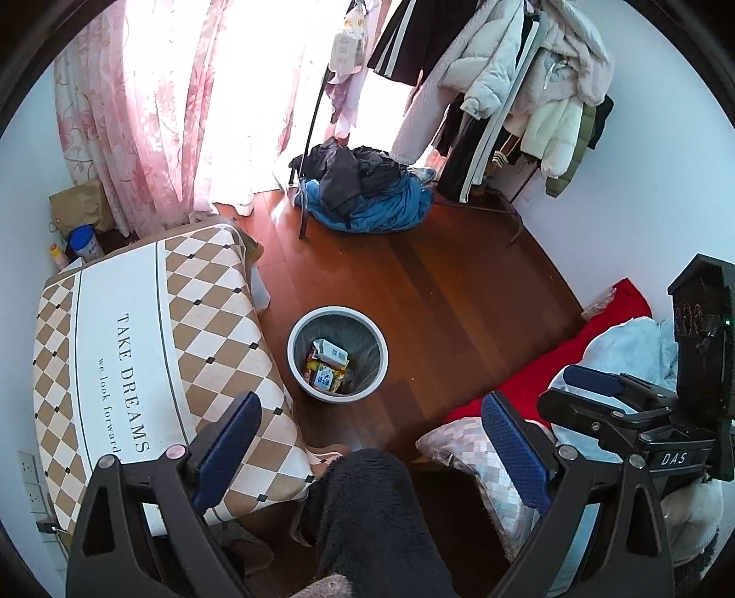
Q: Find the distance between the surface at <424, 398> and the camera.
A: 38.4 inches
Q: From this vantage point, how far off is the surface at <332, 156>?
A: 42.1 inches
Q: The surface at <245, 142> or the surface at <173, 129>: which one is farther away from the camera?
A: The surface at <245, 142>
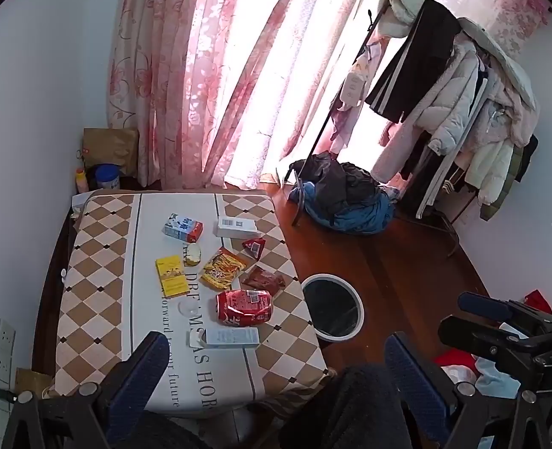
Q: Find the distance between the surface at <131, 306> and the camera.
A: 18.3 inches
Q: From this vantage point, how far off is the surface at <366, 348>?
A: 40.4 inches
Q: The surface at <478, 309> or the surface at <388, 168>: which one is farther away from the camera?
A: The surface at <388, 168>
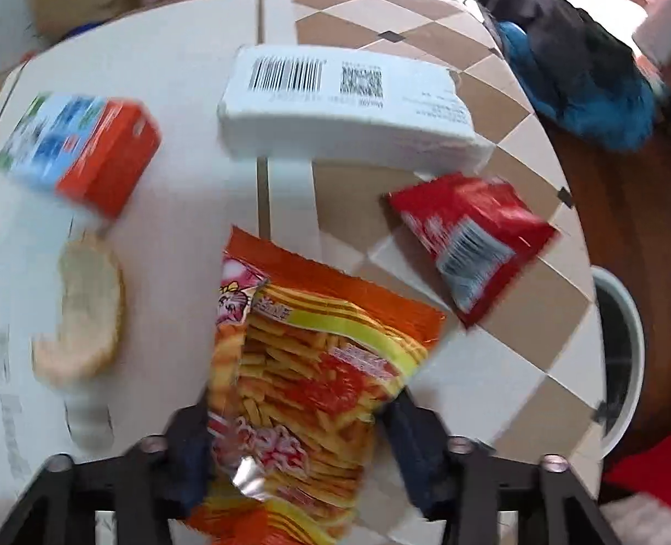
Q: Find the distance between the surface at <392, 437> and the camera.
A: 3.7 inches
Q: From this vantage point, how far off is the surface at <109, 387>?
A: 4.5 inches
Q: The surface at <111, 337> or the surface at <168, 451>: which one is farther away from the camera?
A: The surface at <111, 337>
